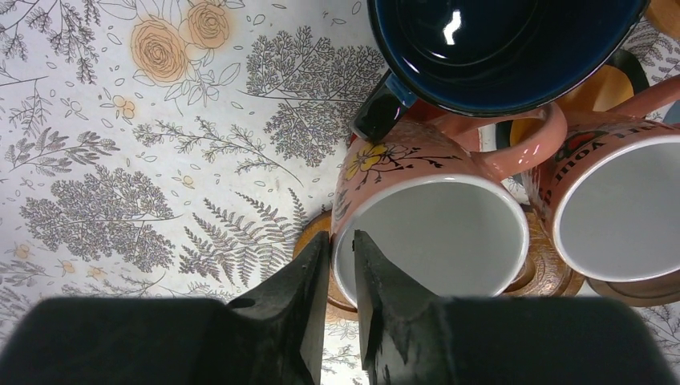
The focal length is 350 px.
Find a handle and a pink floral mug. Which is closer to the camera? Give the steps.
Handle: at (381, 111), depth ≈ 14.4 cm
Pink floral mug: at (421, 194), depth ≈ 17.8 cm
Comparison: 14.4 < 17.8
Closer to the camera: handle
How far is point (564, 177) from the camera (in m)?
0.144
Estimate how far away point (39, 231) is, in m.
0.318
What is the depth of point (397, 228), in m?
0.173
